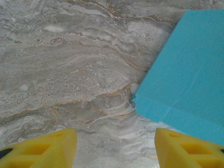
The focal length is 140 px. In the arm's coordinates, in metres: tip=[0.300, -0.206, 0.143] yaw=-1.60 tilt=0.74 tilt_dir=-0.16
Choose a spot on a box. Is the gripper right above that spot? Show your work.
Box: at (185, 70)
Going straight down, the gripper lands at: (105, 129)
Offset right in the picture: about 0.107 m
Offset up in the picture: about 0.081 m
Picture right, in the arm's axes = (cos(yaw), sin(yaw)) = (cos(-1.60), sin(-1.60)) = (-0.029, -1.000)
Picture up, in the arm's axes = (-sin(yaw), cos(yaw)) = (1.000, -0.029)
Move = offset right * picture right + offset up * picture up = 0.107 * (-0.029, -1.000) + 0.081 * (1.000, -0.029) = (0.078, -0.109) m
Target = tip + move = (0.300, -0.206) + (0.078, -0.109) = (0.378, -0.315) m
Distance to move = sqrt(0.078^2 + (-0.109)^2) = 0.134 m
Lined up (within 0.02 m)? 0.134 >= 0.02, so no
